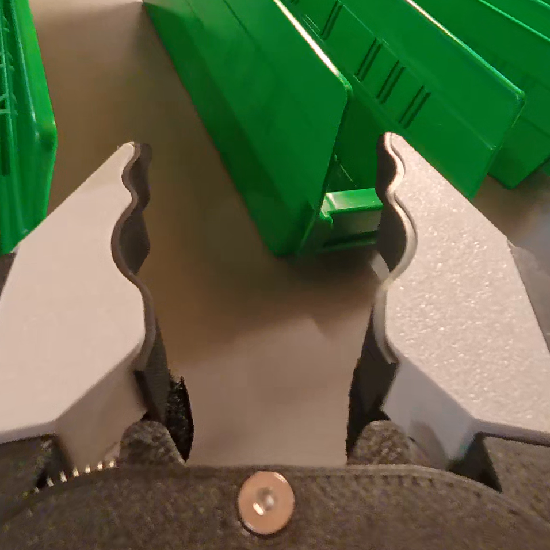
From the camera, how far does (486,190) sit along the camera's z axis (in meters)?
0.335

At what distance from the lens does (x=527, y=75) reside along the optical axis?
278 mm

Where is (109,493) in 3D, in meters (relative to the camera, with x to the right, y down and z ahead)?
(-0.018, 0.023, 0.056)

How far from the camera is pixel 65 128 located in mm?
233

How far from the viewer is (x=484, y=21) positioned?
275 millimetres

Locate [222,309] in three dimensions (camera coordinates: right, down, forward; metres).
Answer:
(-0.023, 0.012, 0.206)

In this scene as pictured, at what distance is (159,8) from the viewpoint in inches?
11.73

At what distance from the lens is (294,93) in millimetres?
174

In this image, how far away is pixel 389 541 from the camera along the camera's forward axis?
0.054 m

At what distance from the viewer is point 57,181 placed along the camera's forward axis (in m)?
0.213

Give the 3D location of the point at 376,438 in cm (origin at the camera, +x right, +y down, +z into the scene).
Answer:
(1.3, 2.0, 6.5)

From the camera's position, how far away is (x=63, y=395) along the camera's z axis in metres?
0.069
